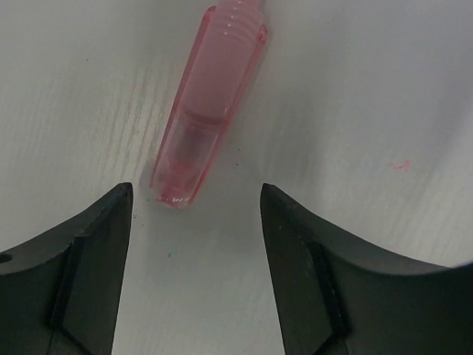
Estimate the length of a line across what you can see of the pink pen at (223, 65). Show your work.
Physical span: about 2.6 cm
Endpoints: (190, 52), (251, 76)
Span in the image = sqrt((251 - 190)^2 + (76 - 52)^2) = 66 px
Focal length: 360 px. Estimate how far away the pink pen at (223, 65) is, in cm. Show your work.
Distance from the camera = focal length * physical span / span in the image = 360 * 2.6 / 66 = 14.2 cm
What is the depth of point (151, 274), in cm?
16.9
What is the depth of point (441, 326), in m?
0.043
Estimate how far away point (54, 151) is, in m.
0.165
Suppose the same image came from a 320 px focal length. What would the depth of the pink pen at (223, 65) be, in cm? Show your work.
Distance from the camera = focal length * physical span / span in the image = 320 * 2.6 / 66 = 12.6 cm
